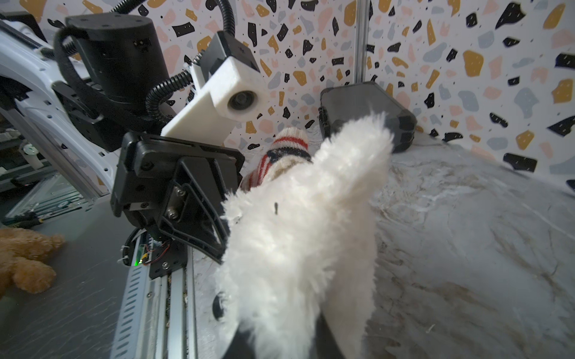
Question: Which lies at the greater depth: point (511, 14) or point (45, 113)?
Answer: Point (511, 14) is deeper.

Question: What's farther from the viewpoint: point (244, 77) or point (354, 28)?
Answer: Point (354, 28), it's more distant.

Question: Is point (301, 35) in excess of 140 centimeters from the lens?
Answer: no

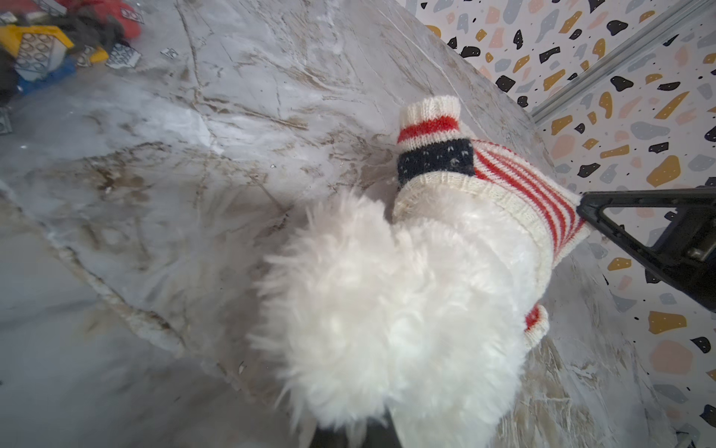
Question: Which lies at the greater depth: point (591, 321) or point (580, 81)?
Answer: Point (580, 81) is deeper.

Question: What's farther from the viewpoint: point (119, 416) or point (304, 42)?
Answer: Point (304, 42), it's more distant.

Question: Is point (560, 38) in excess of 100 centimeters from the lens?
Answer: no

